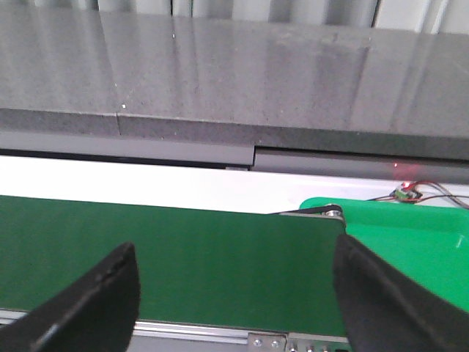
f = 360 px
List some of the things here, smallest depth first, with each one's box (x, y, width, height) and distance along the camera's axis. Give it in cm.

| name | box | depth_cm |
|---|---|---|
| dark green panel | [0, 197, 344, 139] | 36.8 |
| green plastic tray | [300, 198, 169, 114] | 49.6 |
| circuit board with wires | [369, 180, 100, 30] | 57.1 |

